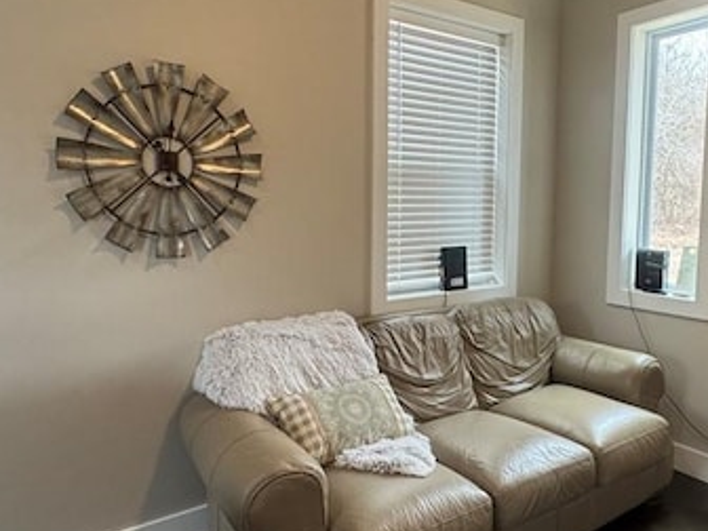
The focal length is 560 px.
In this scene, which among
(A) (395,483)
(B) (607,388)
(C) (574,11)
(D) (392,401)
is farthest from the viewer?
(C) (574,11)

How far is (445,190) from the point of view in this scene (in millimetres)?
3004

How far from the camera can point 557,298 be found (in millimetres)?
3417

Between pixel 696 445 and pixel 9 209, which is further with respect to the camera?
pixel 696 445

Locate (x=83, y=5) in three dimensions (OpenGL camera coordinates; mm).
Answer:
(-919, 896, -1981)

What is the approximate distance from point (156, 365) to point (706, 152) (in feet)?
8.67

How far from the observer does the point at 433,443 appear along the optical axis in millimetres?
2206

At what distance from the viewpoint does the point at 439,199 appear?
2987 millimetres

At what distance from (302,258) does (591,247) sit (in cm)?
173

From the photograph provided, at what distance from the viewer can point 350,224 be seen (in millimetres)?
2625

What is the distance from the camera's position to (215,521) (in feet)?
7.01

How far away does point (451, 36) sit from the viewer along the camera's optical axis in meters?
2.91

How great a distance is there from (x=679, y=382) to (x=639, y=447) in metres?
0.79

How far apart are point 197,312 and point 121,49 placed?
39.8 inches

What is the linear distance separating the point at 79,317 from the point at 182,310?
0.36 metres

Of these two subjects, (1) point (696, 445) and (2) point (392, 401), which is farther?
(1) point (696, 445)

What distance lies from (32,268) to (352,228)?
4.18 feet

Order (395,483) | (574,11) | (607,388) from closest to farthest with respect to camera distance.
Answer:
(395,483) < (607,388) < (574,11)

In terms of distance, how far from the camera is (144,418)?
7.32 ft

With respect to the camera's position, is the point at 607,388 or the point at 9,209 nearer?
the point at 9,209

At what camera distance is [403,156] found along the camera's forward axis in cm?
283

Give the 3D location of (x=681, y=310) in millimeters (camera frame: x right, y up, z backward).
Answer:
(1674, -227, -2775)

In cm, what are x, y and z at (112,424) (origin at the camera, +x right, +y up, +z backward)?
(-89, -59, -217)
